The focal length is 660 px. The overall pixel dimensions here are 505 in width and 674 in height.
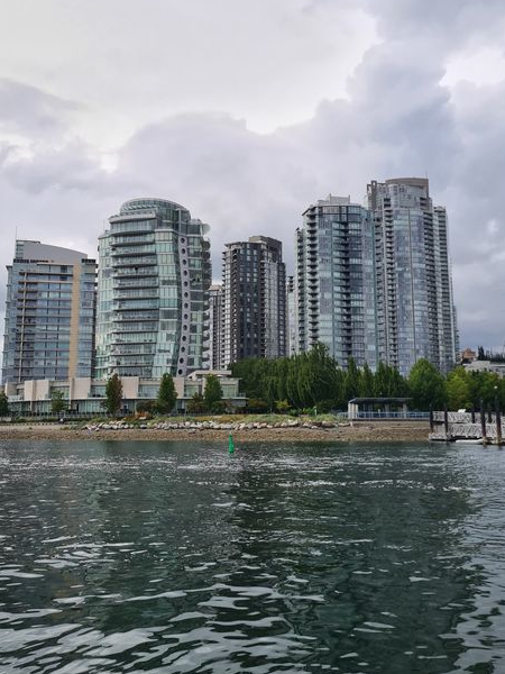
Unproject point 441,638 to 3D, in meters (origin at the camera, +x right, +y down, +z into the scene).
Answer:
(4.65, 7.41, 16.70)

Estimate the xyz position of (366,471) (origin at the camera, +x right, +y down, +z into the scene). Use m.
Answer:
(10.68, 12.59, 62.59)

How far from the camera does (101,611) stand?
63.2ft

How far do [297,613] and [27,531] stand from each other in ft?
60.4

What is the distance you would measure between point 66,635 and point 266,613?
5359mm

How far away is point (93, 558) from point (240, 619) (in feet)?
31.5

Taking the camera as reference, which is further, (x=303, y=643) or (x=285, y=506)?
(x=285, y=506)

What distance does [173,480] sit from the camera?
56.5 metres

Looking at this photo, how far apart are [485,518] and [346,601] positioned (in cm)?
1824

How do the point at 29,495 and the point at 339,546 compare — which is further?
the point at 29,495

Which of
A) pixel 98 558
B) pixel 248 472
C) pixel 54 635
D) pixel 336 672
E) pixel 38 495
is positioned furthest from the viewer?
pixel 248 472

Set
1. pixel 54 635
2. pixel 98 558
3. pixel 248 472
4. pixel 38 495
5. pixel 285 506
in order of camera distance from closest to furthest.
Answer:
1. pixel 54 635
2. pixel 98 558
3. pixel 285 506
4. pixel 38 495
5. pixel 248 472

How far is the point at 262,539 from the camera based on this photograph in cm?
2963

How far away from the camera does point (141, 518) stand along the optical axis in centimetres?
3600

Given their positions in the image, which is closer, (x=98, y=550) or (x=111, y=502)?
(x=98, y=550)

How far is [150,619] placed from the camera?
18.5m

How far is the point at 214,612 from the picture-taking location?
19.0 m

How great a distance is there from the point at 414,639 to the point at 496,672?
2385 mm

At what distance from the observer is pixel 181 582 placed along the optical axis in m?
22.5

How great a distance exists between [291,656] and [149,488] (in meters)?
36.2

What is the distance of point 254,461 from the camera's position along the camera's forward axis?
78.3 meters

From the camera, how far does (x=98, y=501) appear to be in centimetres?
4337

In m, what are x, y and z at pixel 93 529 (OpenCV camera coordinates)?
(-7.76, 9.41, 32.88)
